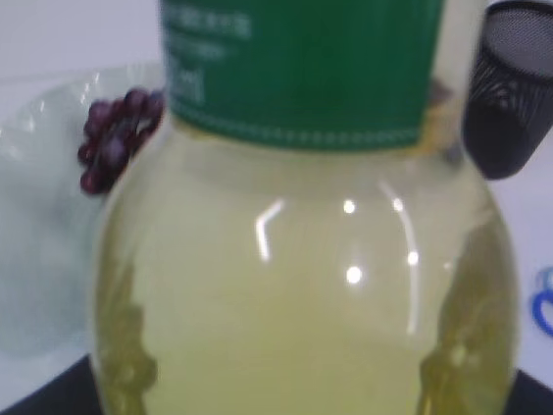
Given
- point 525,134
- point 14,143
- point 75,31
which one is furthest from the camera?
point 75,31

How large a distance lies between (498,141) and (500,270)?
0.314 feet

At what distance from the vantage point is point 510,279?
12.94 inches

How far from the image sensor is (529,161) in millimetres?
386

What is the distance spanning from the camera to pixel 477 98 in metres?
0.343

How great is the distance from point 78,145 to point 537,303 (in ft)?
1.089

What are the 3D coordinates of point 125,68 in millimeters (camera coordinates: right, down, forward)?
(-112, -103, 355)

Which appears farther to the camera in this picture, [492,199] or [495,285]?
[492,199]

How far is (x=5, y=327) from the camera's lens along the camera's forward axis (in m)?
0.304

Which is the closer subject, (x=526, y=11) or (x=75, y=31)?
(x=526, y=11)

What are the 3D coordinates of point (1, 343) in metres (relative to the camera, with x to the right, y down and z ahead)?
(-0.166, 0.082, 0.298)

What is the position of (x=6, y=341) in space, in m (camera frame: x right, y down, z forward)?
(-0.164, 0.081, 0.299)

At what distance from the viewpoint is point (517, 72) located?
0.312 meters

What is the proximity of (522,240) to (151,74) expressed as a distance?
0.972ft

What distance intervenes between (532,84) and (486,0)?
20.8 centimetres

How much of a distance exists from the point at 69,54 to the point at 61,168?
141 mm

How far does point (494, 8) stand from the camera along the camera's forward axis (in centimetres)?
35.6

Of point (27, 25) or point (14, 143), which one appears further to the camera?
point (27, 25)

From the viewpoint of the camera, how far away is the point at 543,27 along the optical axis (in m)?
0.353

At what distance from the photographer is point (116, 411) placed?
0.239 feet

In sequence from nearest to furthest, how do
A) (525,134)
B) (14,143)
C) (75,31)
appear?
1. (14,143)
2. (525,134)
3. (75,31)

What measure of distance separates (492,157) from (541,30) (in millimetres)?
98

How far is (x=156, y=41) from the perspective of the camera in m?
0.442
